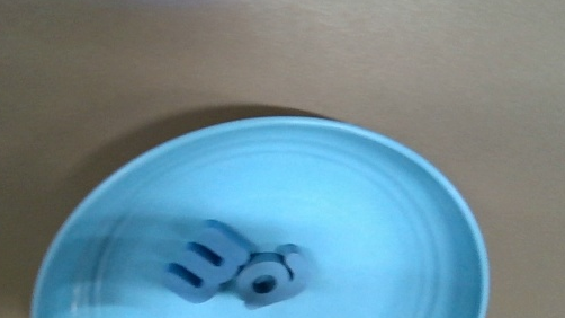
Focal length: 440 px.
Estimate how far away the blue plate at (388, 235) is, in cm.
18.5
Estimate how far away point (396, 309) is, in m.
0.221
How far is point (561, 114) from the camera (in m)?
0.197
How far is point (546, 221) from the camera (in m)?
0.219
